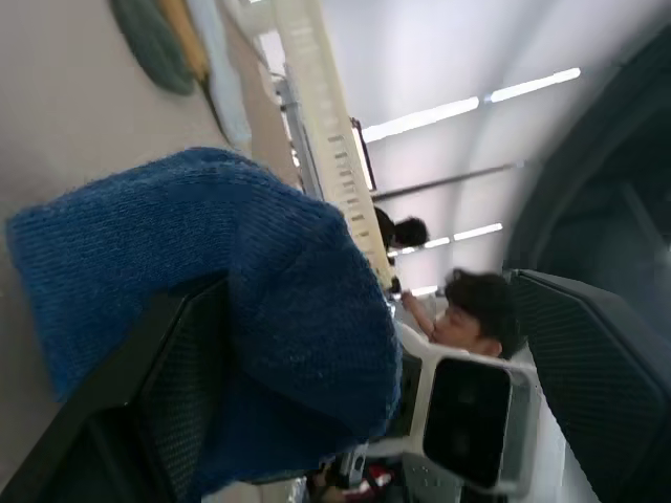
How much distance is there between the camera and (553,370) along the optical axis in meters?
0.084

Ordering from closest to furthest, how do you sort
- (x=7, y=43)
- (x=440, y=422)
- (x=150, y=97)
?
(x=7, y=43) → (x=440, y=422) → (x=150, y=97)

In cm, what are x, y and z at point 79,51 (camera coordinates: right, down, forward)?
(-10.7, -8.3, 16.8)

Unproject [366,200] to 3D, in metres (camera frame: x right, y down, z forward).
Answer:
(0.029, -0.055, 0.433)

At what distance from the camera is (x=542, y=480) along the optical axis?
0.135m

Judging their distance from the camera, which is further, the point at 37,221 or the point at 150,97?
the point at 150,97

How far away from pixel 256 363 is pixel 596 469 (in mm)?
67

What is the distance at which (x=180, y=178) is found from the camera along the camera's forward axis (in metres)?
0.089

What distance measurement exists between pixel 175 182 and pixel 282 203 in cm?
2.5

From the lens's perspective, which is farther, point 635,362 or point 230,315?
point 230,315

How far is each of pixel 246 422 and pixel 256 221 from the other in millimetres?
48

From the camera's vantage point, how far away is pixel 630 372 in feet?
0.200

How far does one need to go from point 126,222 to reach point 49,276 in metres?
0.021

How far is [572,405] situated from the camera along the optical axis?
3.00 inches

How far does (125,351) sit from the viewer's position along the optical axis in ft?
0.210

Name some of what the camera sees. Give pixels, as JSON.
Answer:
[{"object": "person", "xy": [461, 313]}]

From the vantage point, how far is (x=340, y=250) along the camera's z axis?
0.084m

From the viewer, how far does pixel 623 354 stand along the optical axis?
0.204 feet
